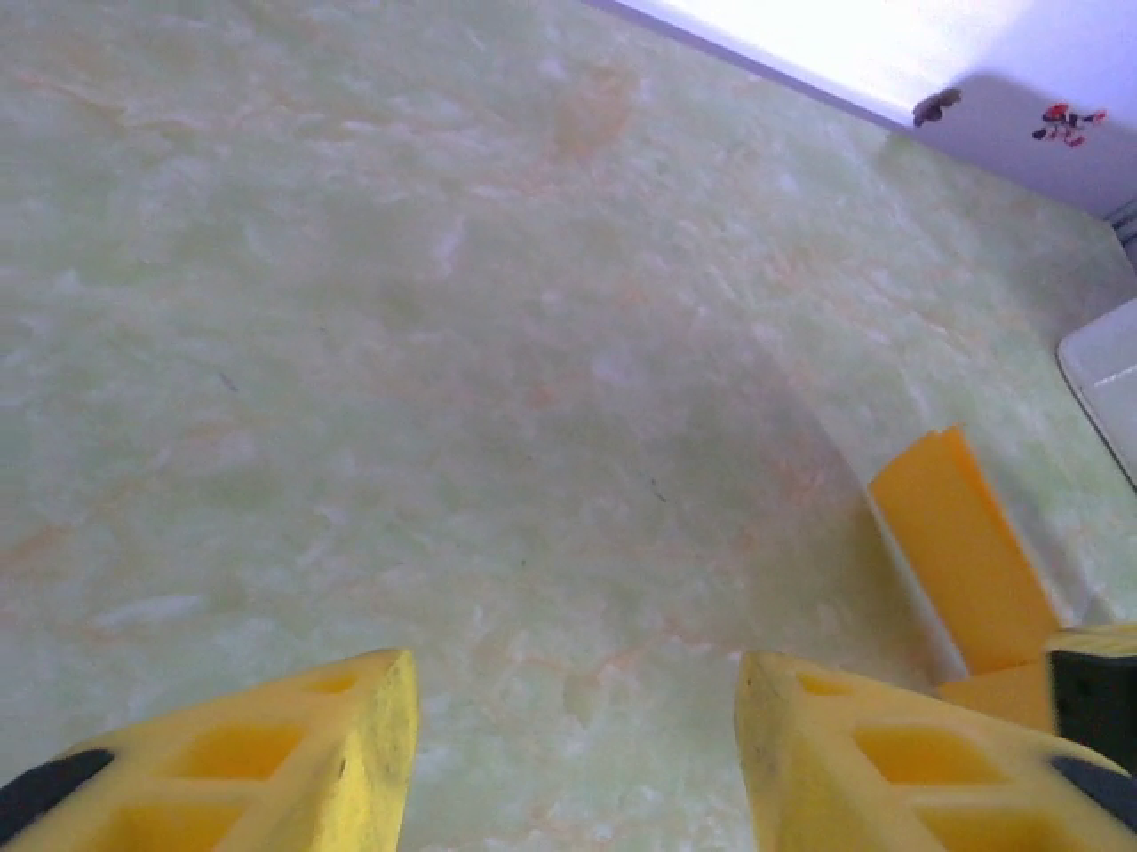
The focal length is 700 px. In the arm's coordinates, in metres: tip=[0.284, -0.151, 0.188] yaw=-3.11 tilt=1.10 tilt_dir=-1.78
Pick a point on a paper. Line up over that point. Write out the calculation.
Paper: pixel (960, 552)
Where the gripper would land: (352, 752)
Error right in the picture ≈ 0.261 m
Error up in the picture ≈ 0.097 m
Picture right, in the arm's axes = (cos(yaw), sin(yaw)) = (cos(-3.11), sin(-3.11)) = (-1.000, -0.032)
Picture up, in the arm's axes = (-sin(yaw), cos(yaw)) = (0.032, -1.000)
Move = error right × picture right + error up × picture up = 0.261 × (-1.000, -0.032) + 0.097 × (0.032, -1.000) = (-0.258, -0.105) m
Target = tip + move = (0.284, -0.151) + (-0.258, -0.105) = (0.026, -0.256) m
Distance to move = √((-0.258)² + (-0.105)²) = 0.279 m
Lined up before the move (within 0.02 m)? 0.279 ≥ 0.02, so no
